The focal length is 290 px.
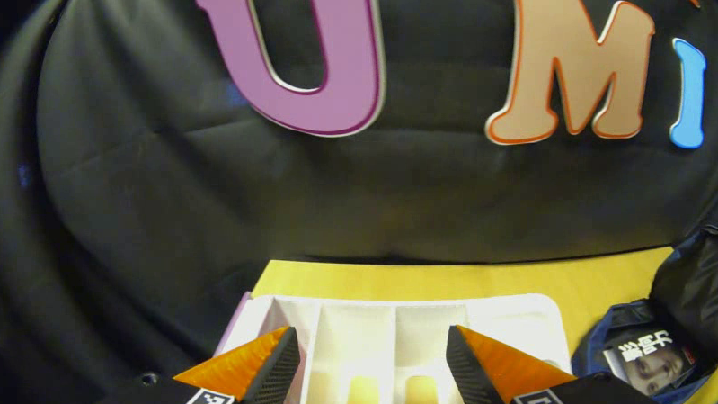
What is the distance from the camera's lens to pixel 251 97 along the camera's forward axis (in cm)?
34.5

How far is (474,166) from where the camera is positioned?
1.243 ft

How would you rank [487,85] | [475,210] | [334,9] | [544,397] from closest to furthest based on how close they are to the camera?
[544,397], [334,9], [487,85], [475,210]

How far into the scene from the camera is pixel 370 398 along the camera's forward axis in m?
0.312

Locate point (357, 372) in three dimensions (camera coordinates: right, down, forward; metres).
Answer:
(-0.006, 0.278, 0.346)

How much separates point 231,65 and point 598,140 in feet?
1.743

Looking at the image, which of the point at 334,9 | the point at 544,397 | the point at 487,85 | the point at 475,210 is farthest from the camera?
the point at 475,210

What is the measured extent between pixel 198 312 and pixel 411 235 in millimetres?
519

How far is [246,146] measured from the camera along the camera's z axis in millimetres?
398

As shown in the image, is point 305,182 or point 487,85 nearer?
point 487,85

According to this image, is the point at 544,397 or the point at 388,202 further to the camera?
the point at 388,202

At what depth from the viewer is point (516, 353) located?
0.096 metres

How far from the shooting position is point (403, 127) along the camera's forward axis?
1.162ft

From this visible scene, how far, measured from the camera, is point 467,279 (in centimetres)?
50.6

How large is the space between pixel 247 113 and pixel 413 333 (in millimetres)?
388

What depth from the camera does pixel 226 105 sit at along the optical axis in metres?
0.360

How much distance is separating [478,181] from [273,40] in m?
0.352

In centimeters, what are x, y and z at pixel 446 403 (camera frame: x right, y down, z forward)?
(11.1, 30.3, 28.0)

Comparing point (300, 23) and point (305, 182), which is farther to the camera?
point (305, 182)

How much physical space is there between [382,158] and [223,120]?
0.793ft

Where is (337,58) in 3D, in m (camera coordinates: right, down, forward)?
(-0.024, -0.163, 0.256)

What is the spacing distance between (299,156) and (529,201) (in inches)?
14.49

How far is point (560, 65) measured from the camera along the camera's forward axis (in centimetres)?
24.7
